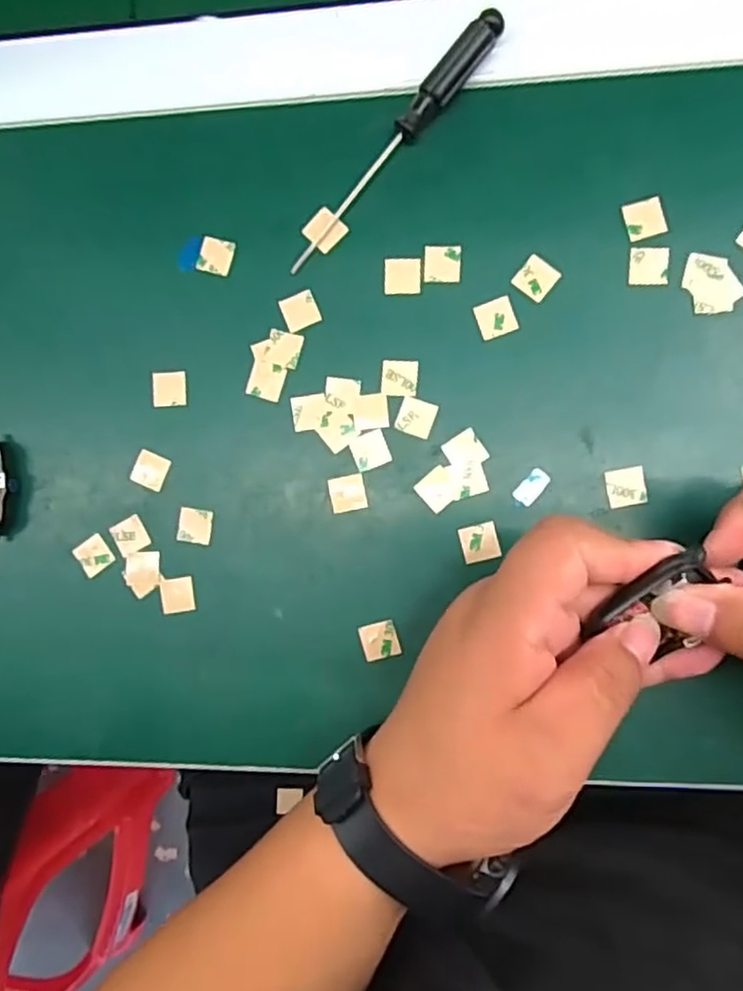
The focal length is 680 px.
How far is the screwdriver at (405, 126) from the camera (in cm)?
29.3
